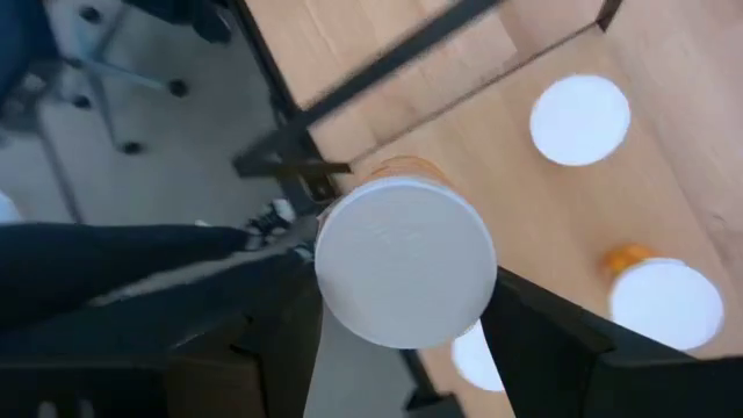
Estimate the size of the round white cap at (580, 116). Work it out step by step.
Physical span ≈ 4.4 cm
Endpoints: (580, 76), (580, 165)
Span in the image = 165 − 76 = 89 px
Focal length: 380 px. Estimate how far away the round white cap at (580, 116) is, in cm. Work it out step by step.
Depth = focal length × physical span / span in the image = 380 × 4.4 / 89 = 18.8 cm
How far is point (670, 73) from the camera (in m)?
0.256
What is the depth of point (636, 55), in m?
0.262
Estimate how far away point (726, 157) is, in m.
0.249
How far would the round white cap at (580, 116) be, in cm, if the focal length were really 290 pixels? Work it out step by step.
Depth = focal length × physical span / span in the image = 290 × 4.4 / 89 = 14.3 cm
